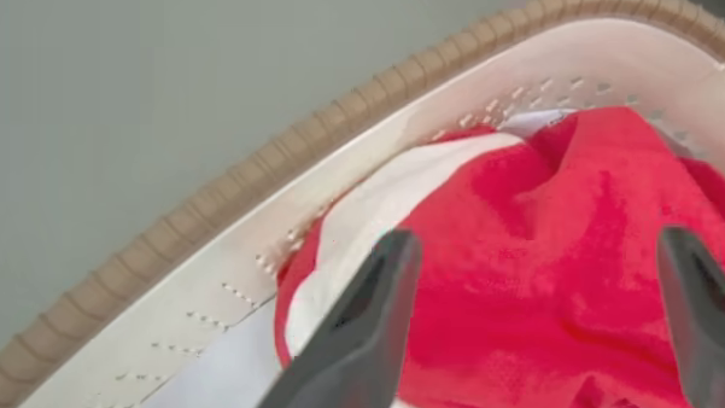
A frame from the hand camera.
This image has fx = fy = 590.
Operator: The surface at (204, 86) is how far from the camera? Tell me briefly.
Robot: In this image, the depth of the surface at (204, 86) is roughly 33.6 cm.
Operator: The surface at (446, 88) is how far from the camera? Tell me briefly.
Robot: In this image, the depth of the surface at (446, 88) is roughly 20.4 cm.
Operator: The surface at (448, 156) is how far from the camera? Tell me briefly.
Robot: In this image, the depth of the surface at (448, 156) is roughly 20.2 cm.
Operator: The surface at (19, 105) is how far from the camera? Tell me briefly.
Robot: In this image, the depth of the surface at (19, 105) is roughly 32.7 cm.
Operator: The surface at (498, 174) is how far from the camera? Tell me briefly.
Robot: In this image, the depth of the surface at (498, 174) is roughly 19.1 cm.
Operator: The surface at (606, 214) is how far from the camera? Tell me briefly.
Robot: In this image, the depth of the surface at (606, 214) is roughly 16.8 cm.
